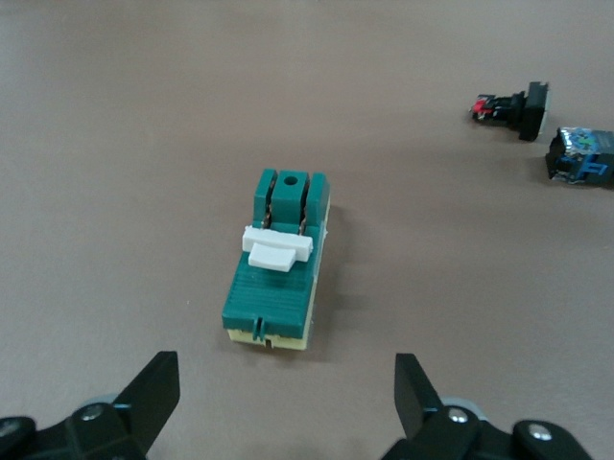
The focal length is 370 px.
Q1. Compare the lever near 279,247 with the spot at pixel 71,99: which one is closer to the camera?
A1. lever near 279,247

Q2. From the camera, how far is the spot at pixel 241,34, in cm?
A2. 52.0

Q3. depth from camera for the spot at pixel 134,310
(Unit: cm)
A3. 22.8

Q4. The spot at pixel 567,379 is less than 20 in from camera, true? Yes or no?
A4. yes

